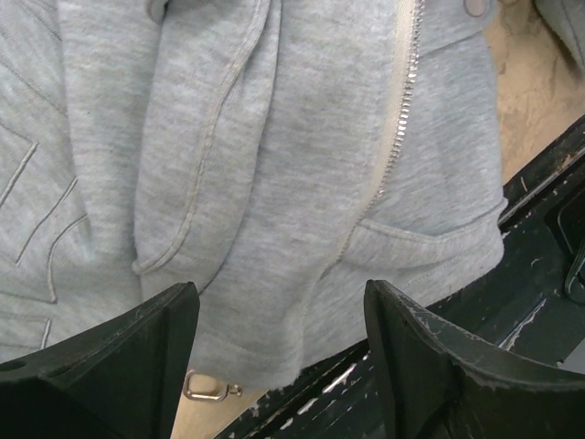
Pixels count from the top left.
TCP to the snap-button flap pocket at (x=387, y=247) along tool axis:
4.1 cm.
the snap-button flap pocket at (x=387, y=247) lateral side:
Right.
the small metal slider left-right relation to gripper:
Left.
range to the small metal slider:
20.8 cm.
